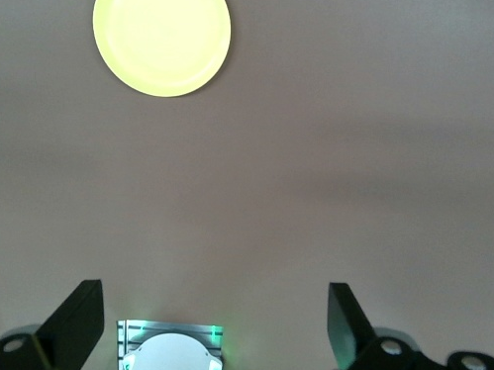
Tell me the end-effector-frame translation to the yellow plate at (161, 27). Roughly is fine.
101 mm to the left, 190 mm up and 392 mm forward in the gripper frame.
